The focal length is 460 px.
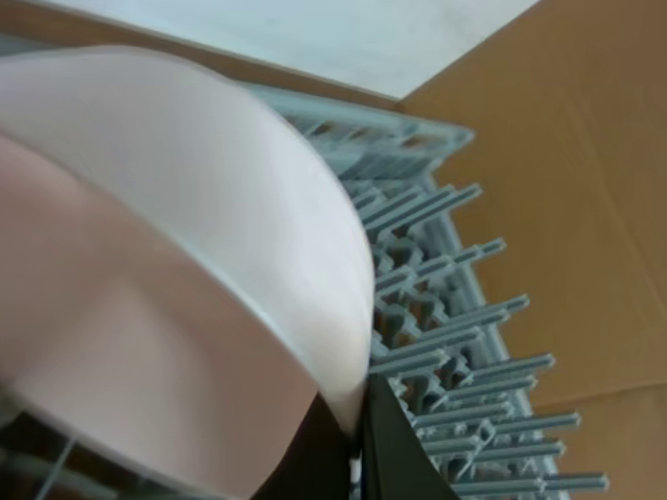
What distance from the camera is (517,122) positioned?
0.490m

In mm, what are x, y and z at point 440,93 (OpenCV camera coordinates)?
(128, -187, 544)

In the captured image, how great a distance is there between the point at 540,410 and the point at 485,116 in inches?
13.07

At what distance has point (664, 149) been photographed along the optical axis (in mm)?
408

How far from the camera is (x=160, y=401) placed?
14.8cm

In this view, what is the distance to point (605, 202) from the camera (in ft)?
1.451

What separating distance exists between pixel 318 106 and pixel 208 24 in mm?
130

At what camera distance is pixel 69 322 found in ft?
0.470

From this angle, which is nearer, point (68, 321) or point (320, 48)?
point (68, 321)

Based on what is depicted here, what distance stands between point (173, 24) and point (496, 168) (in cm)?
35.5

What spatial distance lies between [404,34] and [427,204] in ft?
0.573

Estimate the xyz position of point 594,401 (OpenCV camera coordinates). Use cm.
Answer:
(26.8, 15.6, 46.2)

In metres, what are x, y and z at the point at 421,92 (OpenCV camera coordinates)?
(0.109, -0.193, 0.558)

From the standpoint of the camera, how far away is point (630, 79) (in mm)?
421

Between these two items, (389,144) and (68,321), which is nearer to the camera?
(68,321)

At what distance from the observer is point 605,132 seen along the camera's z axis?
437mm

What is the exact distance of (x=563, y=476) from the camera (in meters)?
0.377

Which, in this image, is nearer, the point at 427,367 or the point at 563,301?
the point at 427,367

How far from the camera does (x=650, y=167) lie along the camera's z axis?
0.416 meters

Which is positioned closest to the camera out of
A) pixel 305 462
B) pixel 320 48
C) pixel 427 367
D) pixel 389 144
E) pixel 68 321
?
pixel 305 462

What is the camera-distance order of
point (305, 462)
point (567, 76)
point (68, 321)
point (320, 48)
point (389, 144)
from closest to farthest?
point (305, 462) < point (68, 321) < point (389, 144) < point (320, 48) < point (567, 76)

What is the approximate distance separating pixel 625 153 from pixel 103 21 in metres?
0.451

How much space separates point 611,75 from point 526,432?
1.130 ft
